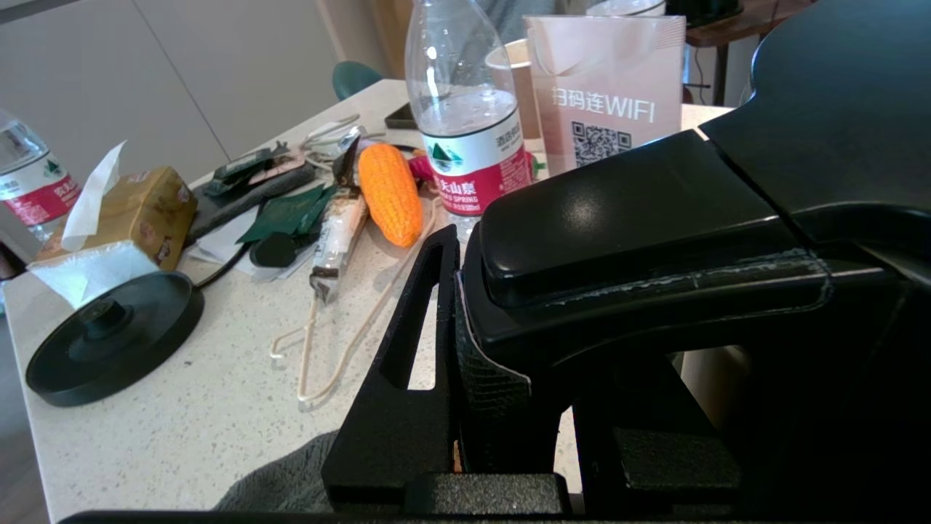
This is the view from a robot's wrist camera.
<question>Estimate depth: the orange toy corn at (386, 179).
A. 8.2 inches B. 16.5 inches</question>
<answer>B</answer>
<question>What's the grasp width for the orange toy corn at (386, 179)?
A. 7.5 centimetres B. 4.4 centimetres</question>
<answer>B</answer>
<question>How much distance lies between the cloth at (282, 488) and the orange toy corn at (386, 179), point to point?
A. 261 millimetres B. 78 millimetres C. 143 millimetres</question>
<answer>A</answer>
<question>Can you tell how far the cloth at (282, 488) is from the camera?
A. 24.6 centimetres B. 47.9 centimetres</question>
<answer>A</answer>
